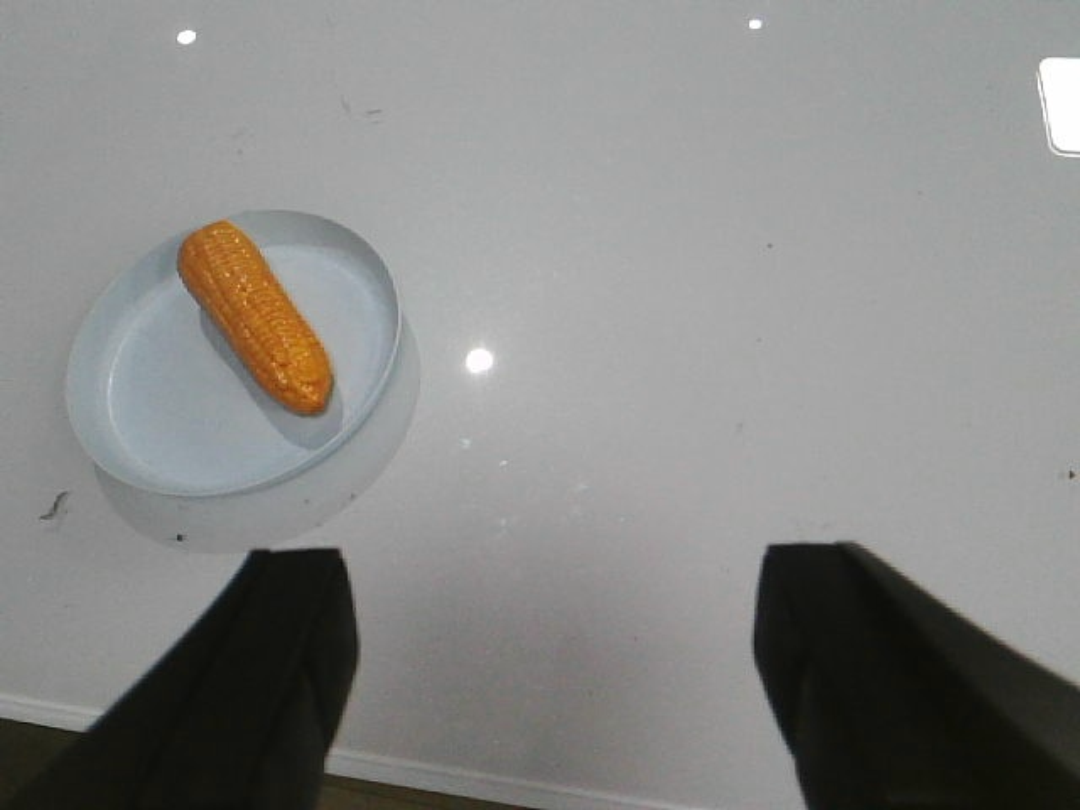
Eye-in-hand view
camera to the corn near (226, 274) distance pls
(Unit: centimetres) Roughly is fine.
45 cm.
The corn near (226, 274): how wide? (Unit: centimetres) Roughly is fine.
4 cm.
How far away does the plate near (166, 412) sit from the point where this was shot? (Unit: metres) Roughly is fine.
0.46 m.
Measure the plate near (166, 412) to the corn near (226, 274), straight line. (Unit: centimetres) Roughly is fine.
8 cm.
